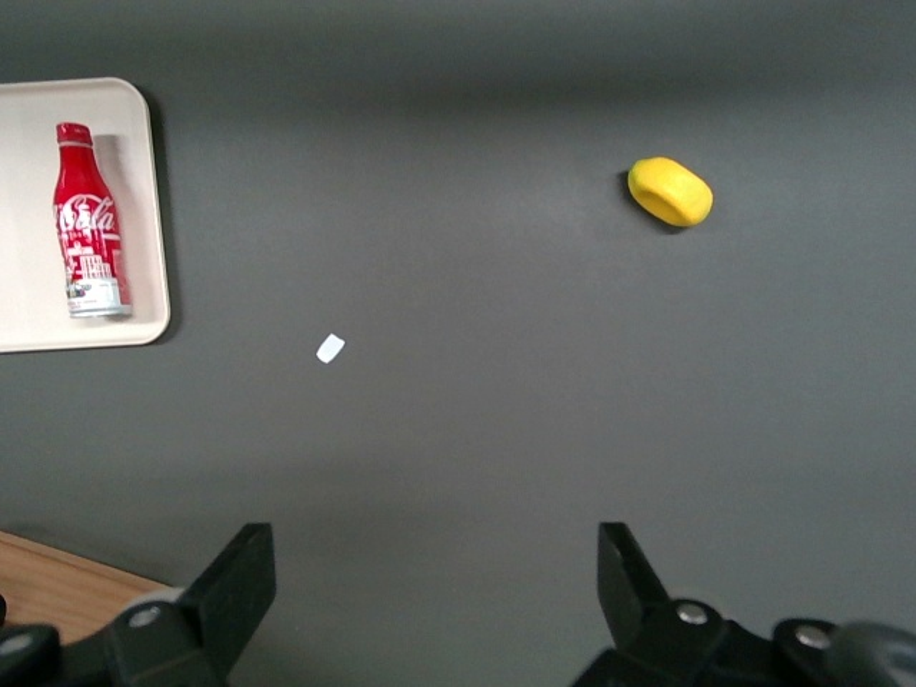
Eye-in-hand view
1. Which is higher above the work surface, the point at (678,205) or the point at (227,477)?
the point at (678,205)
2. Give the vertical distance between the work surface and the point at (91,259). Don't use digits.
forty-six millimetres
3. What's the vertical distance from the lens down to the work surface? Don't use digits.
five hundred seventy-eight millimetres
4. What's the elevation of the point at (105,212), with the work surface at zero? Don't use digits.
thirty-five millimetres
